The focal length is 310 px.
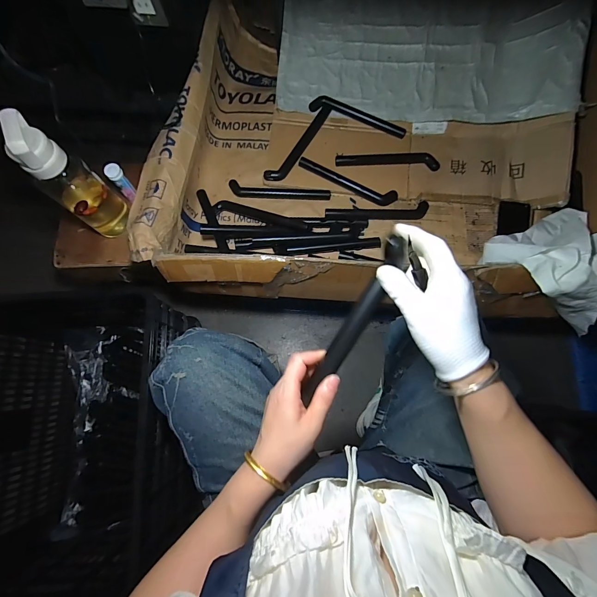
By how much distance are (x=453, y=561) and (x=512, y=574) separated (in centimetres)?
3.9

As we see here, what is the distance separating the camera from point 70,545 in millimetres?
712

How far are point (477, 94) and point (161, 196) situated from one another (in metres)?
0.74

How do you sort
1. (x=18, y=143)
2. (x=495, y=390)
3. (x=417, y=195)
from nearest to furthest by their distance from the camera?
(x=495, y=390) → (x=18, y=143) → (x=417, y=195)

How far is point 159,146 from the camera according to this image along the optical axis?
636 mm

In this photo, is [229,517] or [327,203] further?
[327,203]

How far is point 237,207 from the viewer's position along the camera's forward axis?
2.419ft

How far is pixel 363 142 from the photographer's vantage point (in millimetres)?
780

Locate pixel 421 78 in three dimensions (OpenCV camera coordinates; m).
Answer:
(0.294, -0.525, 0.749)

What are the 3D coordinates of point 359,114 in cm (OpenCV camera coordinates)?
(15.1, -45.4, 77.7)

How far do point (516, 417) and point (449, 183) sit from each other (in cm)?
61.3

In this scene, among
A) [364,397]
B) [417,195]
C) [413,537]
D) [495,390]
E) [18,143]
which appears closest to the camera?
[413,537]

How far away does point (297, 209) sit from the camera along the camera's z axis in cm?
73.8

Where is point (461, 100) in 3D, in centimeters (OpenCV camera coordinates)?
(38.3, -46.7, 73.9)

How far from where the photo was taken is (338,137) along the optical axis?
0.78 metres

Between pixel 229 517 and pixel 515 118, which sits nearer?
pixel 229 517

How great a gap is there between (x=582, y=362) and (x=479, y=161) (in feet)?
1.91

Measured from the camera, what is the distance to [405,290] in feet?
0.96

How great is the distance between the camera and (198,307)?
918 millimetres

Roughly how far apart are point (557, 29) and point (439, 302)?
2.589 feet

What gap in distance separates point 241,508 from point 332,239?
551 mm

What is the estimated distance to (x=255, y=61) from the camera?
848 mm
